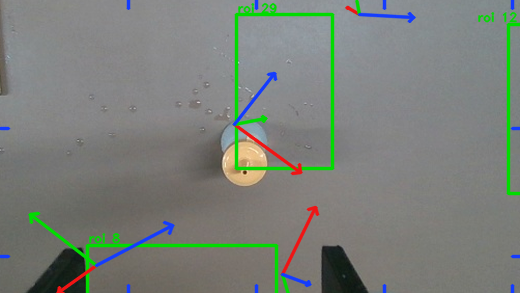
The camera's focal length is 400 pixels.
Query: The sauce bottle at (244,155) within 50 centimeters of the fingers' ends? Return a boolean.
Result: true
